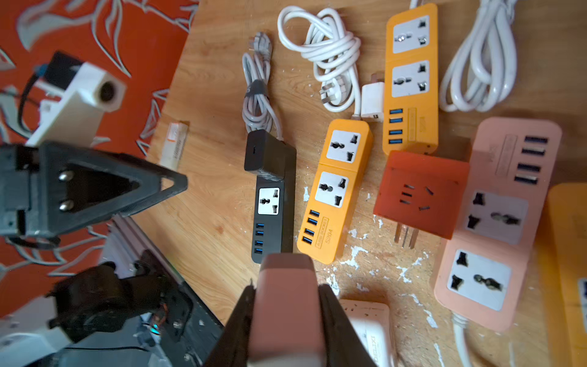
How far away from the viewer does the pink plug at (x=286, y=302) sit?

Around 0.078m

I'd like the distance from the camera to the surface at (x=416, y=205).

Around 0.174m

Can you estimate how far the pink plug at (x=286, y=302) is from the surface at (x=245, y=228)?

Around 0.270m

Is the surface at (x=489, y=237) further back in the scene than the surface at (x=245, y=228)? Yes or no?

No

For the log: distance between the surface at (x=503, y=290) and the surface at (x=461, y=253)?

Around 0.033m

